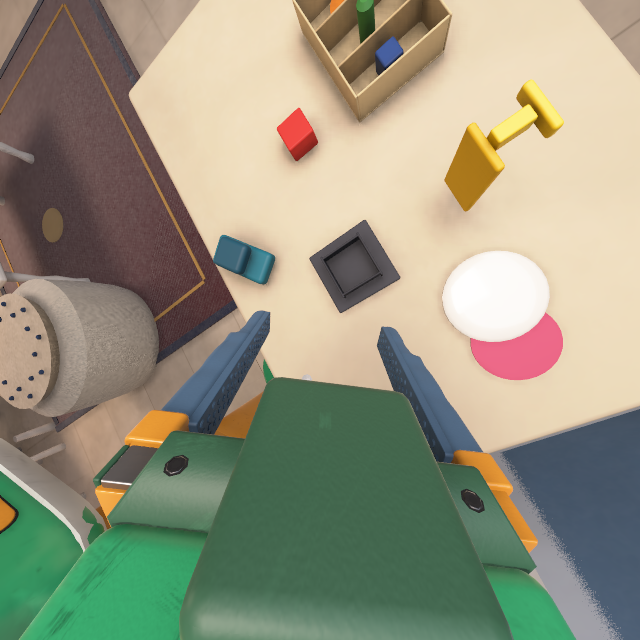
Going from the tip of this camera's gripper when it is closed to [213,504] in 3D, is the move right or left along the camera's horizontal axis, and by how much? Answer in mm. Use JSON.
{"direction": "left", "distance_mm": 25}

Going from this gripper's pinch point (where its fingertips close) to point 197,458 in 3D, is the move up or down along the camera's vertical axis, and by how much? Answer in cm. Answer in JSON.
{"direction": "down", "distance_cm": 2.5}

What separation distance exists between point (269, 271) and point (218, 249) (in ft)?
0.288

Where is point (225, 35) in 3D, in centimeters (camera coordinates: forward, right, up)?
(39.7, -16.5, 49.6)

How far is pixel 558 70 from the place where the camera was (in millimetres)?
272

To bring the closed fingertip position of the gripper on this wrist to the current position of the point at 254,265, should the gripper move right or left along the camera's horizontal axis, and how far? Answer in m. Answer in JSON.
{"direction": "left", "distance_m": 0.112}

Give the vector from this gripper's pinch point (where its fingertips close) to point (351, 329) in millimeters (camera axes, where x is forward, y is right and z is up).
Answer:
(193, 46, -8)

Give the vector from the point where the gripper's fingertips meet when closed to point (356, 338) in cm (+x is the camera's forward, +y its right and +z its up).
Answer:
(19.1, 5.4, -2.3)

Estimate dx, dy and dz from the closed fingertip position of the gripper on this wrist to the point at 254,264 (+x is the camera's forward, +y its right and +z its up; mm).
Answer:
(210, -112, 99)

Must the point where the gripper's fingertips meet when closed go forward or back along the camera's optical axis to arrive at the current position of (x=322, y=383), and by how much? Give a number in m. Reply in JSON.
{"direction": "back", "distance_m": 0.119}

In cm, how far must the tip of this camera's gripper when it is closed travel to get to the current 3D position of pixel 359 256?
21.3

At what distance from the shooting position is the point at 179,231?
1.402 meters

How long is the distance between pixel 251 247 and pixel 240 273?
0.048m

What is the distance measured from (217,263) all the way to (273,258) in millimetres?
92

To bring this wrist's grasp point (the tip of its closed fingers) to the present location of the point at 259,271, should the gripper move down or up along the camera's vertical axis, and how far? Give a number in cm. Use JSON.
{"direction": "up", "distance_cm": 8.7}

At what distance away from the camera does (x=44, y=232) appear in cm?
178.4

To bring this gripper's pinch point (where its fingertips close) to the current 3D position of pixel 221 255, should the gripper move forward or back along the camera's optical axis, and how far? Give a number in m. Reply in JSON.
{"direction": "forward", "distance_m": 0.202}

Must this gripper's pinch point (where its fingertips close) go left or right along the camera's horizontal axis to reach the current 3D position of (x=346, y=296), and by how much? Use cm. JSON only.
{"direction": "right", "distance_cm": 3.8}

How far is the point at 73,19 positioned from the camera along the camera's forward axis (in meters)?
1.566

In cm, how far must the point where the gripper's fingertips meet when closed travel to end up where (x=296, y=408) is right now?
12.7
